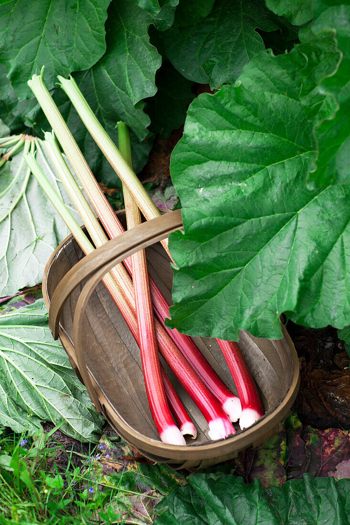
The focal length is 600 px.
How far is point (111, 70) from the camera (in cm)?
93.4
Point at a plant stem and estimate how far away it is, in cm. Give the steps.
Position in the image: (146, 316)
Opposite edges: (120, 122), (165, 440)
Apparent size = √((165 − 120)² + (440 − 122)²) = 321 px
Real size ≈ 42.3 cm
Depth = focal length × real size ÷ apparent size = 600 × 42.3 ÷ 321 = 79.1 cm
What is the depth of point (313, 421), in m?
0.814
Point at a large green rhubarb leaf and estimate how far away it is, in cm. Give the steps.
Position in the image: (259, 204)
Opposite edges: (249, 330), (306, 30)
Apparent size = √((306 − 249)² + (330 − 30)²) = 305 px
Real size ≈ 32.9 cm
Depth = focal length × real size ÷ apparent size = 600 × 32.9 ÷ 305 = 64.7 cm
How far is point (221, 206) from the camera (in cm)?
64.5
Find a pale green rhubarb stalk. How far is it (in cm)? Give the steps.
Position in the image: (117, 229)
Opposite edges: (30, 79), (233, 418)
Apparent size = √((233 − 30)² + (418 − 79)²) = 395 px
Real size ≈ 55.7 cm
Depth = focal length × real size ÷ apparent size = 600 × 55.7 ÷ 395 = 84.6 cm
